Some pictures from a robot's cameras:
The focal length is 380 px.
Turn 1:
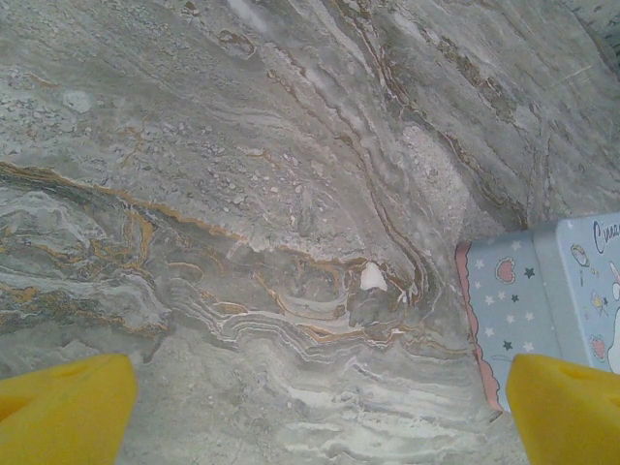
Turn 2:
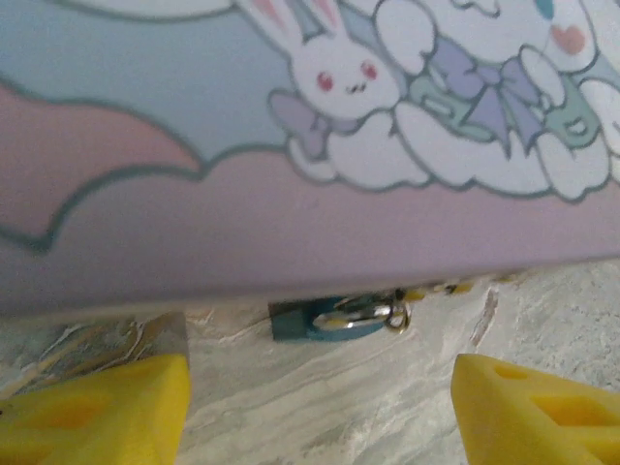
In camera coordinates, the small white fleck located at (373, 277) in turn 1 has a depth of 23.8 centimetres.
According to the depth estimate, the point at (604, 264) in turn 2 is 17.9 centimetres from the camera.
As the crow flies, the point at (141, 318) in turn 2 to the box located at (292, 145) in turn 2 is 7.8 centimetres.
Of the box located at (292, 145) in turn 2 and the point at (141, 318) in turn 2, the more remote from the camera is the point at (141, 318) in turn 2.
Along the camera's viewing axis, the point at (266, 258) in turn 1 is 20.0 centimetres out.
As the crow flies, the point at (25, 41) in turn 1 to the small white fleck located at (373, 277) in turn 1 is 20.8 centimetres.
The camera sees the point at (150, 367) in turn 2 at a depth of 8.1 centimetres.
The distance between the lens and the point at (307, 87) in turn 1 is 24.1 centimetres.
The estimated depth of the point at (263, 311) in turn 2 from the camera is 10.9 centimetres.
